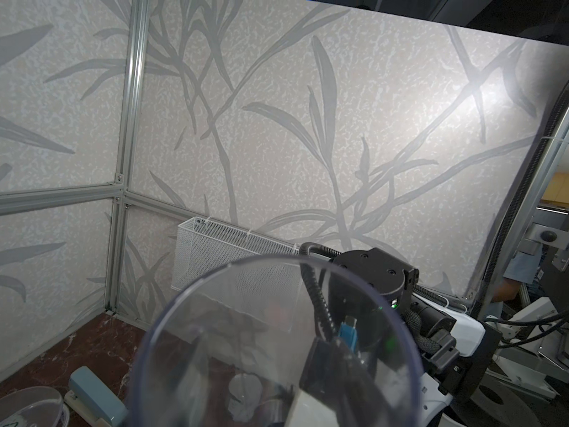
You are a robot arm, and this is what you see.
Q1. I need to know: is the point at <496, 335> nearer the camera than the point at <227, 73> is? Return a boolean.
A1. True

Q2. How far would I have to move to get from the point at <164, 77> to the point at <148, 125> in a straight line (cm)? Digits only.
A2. 13.8

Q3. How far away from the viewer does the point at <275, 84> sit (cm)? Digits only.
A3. 62.7

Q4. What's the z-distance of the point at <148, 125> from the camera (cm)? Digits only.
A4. 69.1

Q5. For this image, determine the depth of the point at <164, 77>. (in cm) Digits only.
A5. 66.1

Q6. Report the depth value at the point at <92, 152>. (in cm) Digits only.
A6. 60.7

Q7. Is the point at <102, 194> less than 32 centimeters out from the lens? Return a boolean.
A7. False

